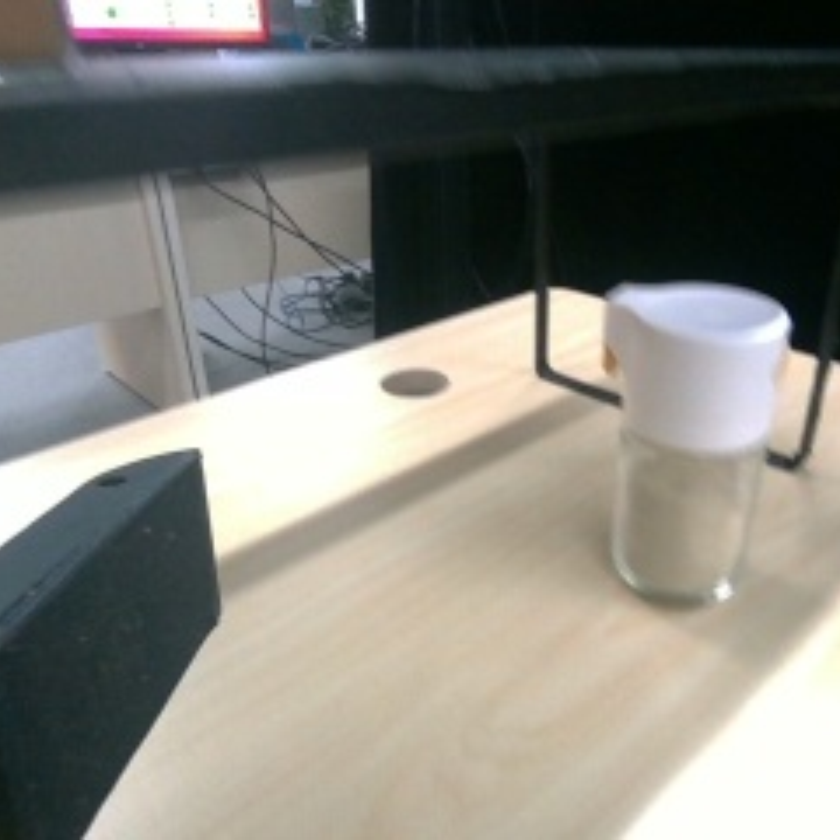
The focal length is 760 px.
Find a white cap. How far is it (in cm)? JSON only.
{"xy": [691, 435], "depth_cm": 30.2}
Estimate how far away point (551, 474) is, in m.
0.459
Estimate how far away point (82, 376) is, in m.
2.082
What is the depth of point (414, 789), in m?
0.266
